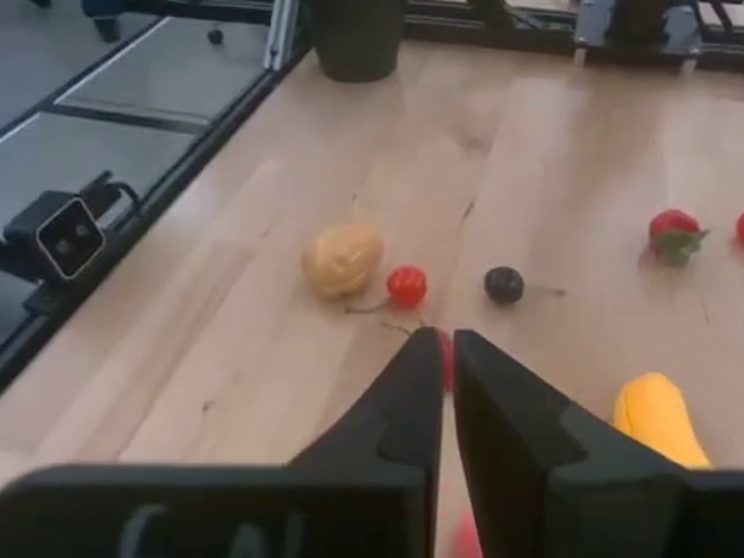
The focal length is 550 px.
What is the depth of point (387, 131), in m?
0.512
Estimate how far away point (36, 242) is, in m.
0.343
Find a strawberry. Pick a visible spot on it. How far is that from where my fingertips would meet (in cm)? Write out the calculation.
Where the fingertips would meet: at (446, 371), depth ≈ 10.9 cm
Strawberry: at (675, 230), depth ≈ 36.6 cm
Ahead = object depth − fingertip depth = 36.6 − 10.9 = 25.7 cm
Right of the fingertips ≈ 17.7 cm
Down from the fingertips ≈ -5.0 cm
Total distance = √(ahead² + right² + down²) = √(25.7² + 17.7² + (-5.0)²) = 31.6 cm
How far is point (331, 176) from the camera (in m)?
0.465
